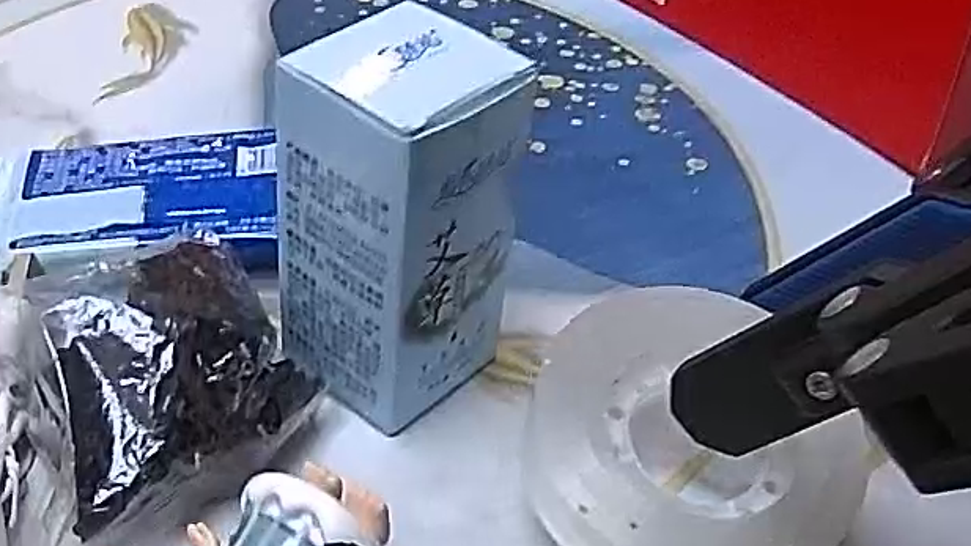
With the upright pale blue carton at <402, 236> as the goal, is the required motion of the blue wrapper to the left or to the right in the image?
Right.
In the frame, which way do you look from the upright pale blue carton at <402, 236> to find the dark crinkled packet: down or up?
Down.
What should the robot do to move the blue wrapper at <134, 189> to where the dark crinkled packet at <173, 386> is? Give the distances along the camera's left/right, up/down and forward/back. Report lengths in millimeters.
Right by 28 mm; down by 45 mm; back by 54 mm.
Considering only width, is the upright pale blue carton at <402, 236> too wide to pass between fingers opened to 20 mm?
Yep.
